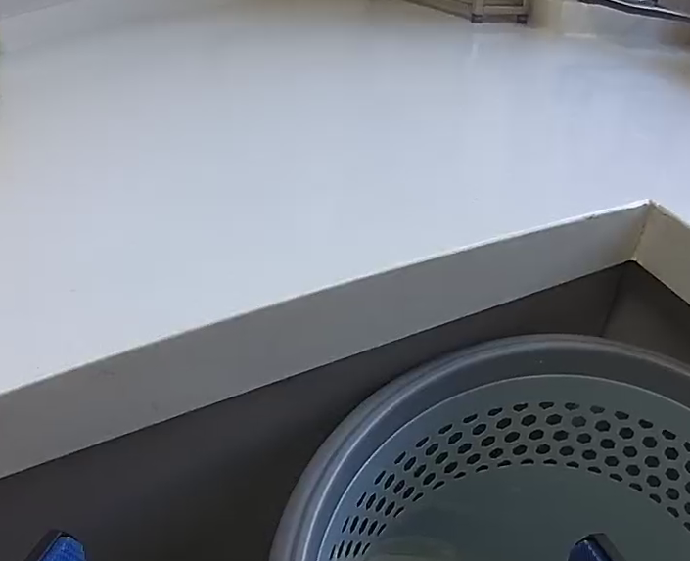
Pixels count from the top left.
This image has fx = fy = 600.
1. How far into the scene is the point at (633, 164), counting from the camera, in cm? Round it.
31 centimetres
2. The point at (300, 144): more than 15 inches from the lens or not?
No
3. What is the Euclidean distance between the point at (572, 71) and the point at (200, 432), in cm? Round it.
43 centimetres
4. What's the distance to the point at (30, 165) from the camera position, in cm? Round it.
30 centimetres
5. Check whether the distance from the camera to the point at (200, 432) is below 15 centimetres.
No
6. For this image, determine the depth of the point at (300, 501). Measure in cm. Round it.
21 centimetres
